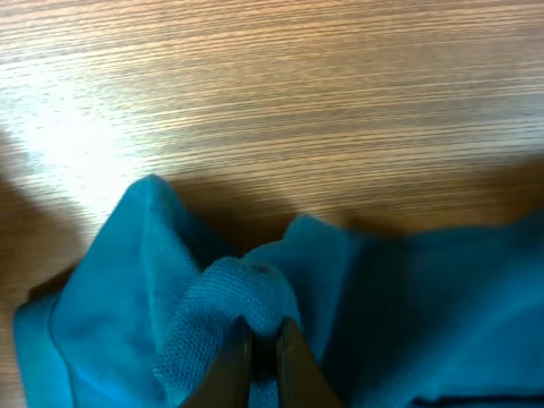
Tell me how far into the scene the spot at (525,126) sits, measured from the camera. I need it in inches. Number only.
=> 8.7
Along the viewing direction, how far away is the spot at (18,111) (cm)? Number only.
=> 22.2
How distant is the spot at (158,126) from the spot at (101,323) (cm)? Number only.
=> 12.2
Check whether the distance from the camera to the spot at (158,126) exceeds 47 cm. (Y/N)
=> N
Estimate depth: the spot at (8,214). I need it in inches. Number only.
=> 9.0
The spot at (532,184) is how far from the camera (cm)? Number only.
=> 22.7
